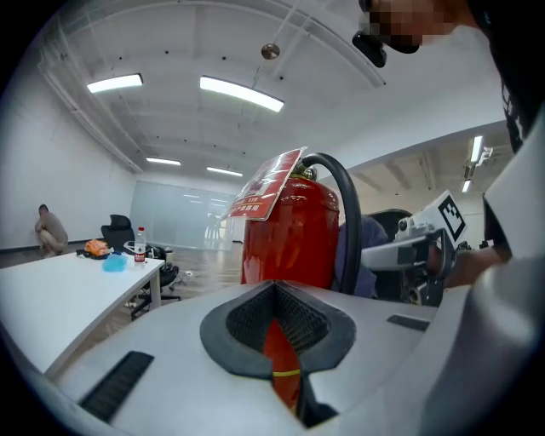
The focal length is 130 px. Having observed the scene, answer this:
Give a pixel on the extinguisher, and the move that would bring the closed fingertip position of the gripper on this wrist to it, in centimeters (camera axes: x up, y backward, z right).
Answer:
[289,232], offset (3.7, -2.0, 0.9)

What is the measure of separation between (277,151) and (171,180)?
172.17 inches

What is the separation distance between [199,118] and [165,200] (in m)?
3.384

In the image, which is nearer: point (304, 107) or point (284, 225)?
point (284, 225)

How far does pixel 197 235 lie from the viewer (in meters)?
4.678

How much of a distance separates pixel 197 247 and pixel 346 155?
18.187 ft

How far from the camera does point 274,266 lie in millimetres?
134

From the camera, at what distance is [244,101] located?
2.311 metres

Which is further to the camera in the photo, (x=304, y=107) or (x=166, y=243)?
(x=166, y=243)

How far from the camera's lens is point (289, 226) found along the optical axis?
0.131 m

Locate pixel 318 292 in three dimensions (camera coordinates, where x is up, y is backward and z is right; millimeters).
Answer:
(-55, -83, 33)

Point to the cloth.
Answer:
(365, 234)

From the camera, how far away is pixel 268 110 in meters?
2.538

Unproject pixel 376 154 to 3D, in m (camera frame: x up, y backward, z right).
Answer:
(0.928, -1.481, 1.522)

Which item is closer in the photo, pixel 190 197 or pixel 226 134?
pixel 226 134

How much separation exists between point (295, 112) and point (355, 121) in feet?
4.663

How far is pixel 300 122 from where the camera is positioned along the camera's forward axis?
109.68 inches

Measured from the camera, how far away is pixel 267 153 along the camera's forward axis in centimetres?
434.5

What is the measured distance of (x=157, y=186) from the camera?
13.372 feet
